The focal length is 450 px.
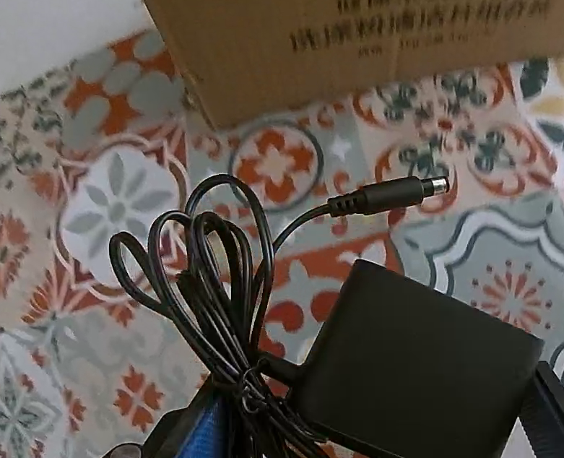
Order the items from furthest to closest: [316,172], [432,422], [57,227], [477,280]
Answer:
1. [57,227]
2. [316,172]
3. [477,280]
4. [432,422]

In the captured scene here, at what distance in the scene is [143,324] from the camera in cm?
21.4

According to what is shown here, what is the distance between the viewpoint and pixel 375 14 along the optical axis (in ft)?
0.588

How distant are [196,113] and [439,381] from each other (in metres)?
0.211

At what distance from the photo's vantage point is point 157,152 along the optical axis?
0.817ft

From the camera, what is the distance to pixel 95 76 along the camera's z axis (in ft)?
0.939

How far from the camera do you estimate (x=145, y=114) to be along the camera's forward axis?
0.262m

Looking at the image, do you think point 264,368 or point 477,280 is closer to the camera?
point 264,368

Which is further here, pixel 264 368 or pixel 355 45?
pixel 355 45

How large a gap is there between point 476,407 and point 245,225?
0.154m

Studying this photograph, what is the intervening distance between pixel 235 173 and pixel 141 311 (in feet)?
0.281

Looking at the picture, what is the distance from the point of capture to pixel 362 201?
13.1 centimetres

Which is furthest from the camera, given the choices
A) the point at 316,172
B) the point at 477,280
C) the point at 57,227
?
the point at 57,227

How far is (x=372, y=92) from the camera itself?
0.777ft

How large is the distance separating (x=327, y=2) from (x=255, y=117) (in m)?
0.084

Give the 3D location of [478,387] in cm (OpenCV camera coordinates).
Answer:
(4.3, 3.6, 8.9)

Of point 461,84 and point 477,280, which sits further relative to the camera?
point 461,84

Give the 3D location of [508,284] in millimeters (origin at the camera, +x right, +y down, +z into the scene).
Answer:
(105, 26, 187)

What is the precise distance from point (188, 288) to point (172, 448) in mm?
43

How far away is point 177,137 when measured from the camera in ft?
0.820

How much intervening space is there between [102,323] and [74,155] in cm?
11.1

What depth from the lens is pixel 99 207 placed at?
0.244 meters

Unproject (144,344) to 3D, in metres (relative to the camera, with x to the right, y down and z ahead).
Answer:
(-0.071, 0.055, 0.211)
